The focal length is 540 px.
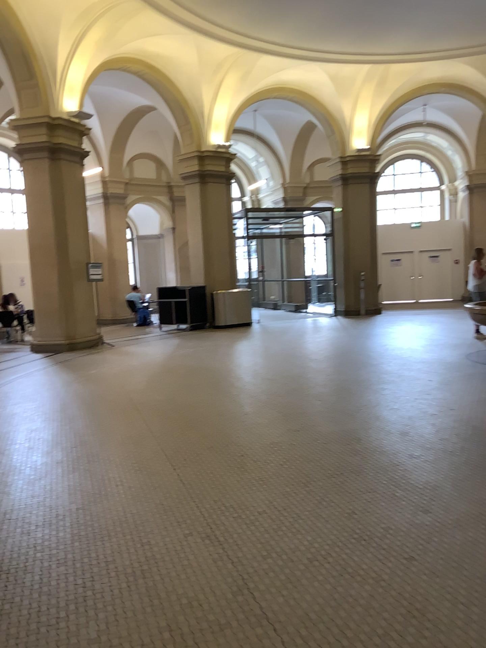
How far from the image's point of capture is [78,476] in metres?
3.93

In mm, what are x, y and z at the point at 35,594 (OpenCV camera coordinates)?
(-956, 1250, 2471)

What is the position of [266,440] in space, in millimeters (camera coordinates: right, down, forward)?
(183, 993, 4523)

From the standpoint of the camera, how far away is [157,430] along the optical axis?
195 inches

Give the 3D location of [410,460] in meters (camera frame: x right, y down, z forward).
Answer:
(1.21, 1.01, 3.92)

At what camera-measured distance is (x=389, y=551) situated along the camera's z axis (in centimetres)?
270

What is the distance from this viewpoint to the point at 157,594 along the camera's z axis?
2.42 m

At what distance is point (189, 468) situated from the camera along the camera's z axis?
13.0 feet

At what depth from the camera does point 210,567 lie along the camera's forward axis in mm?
2629

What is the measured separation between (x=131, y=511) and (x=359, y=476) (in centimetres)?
153

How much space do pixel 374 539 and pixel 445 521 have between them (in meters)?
0.46

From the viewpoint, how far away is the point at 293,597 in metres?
2.36

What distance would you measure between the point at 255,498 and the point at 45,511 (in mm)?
1312

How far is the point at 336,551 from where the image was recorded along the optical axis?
2719 millimetres

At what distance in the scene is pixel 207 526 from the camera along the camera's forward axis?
3047mm
